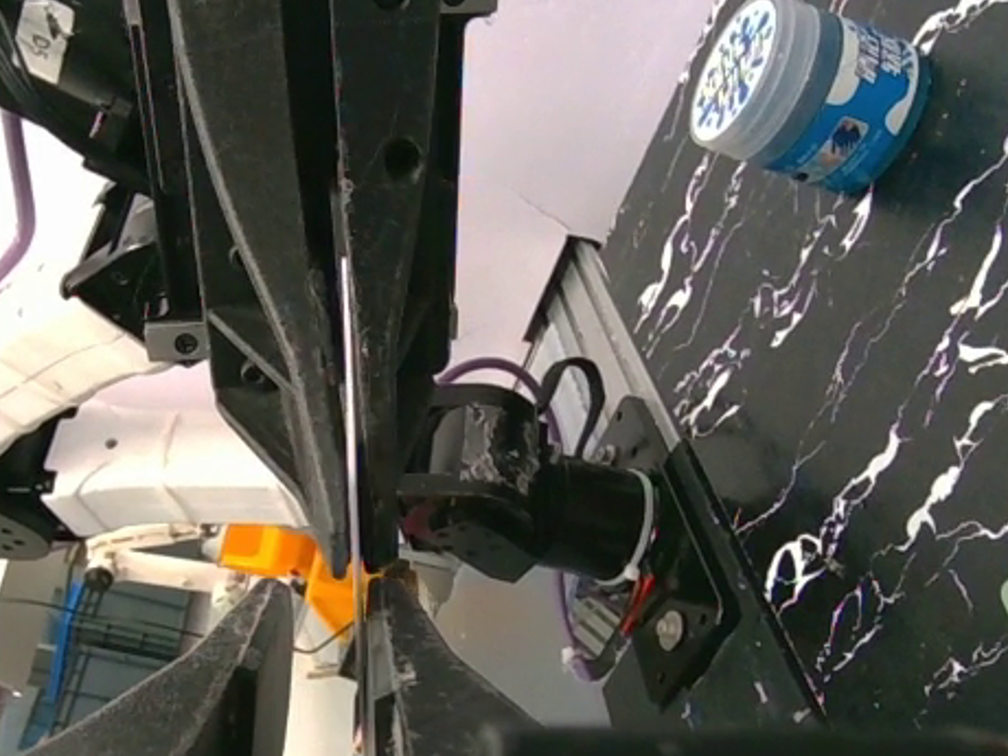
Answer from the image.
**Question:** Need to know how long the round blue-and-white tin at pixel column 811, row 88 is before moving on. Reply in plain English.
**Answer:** I make the round blue-and-white tin at pixel column 811, row 88 about 9.1 cm.

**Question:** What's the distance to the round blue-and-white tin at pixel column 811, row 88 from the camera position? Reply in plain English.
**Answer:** Estimated at 37.3 cm.

